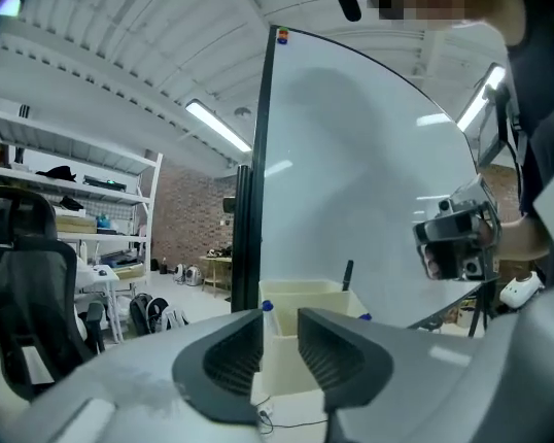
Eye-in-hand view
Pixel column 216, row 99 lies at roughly 167.6 cm from the camera.
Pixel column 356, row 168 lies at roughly 25.9 cm from the camera.
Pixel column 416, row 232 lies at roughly 14.9 cm from the camera.
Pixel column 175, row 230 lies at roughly 360.2 cm from the camera.
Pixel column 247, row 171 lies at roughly 21.1 cm from the camera.
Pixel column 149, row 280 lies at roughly 134.5 cm from the camera.
